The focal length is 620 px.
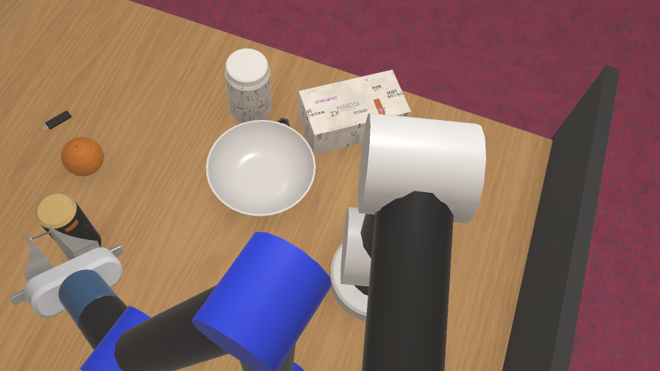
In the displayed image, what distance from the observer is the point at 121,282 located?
916 millimetres

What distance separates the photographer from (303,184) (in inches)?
38.79

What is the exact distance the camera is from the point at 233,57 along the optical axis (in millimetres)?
961

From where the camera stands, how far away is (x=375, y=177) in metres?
0.583

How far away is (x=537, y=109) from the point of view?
2.128m

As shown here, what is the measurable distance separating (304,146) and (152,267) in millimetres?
303

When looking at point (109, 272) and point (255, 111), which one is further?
point (255, 111)

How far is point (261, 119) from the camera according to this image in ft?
3.433

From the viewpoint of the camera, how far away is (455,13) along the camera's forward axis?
229.9 centimetres

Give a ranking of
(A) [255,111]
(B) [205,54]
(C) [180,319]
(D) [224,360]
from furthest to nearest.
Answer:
(B) [205,54], (A) [255,111], (D) [224,360], (C) [180,319]

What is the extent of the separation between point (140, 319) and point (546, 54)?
2.049 meters

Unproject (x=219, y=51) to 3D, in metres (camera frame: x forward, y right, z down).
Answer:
(1.117, -0.200, -0.243)

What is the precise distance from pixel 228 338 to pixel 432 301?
0.918ft

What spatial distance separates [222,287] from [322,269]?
59mm

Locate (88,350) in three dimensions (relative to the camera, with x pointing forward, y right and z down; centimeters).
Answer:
(86.9, -34.2, 23.2)

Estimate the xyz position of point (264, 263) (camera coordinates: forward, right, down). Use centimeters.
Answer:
(35.3, -3.8, 4.5)

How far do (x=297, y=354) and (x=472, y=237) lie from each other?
33.3 cm

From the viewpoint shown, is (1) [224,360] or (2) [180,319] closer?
(2) [180,319]

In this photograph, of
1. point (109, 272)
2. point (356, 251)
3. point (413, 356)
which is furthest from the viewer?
point (356, 251)

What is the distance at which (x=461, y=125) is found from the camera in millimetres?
611

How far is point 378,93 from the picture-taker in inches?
40.10

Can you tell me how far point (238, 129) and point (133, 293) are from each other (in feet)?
0.989
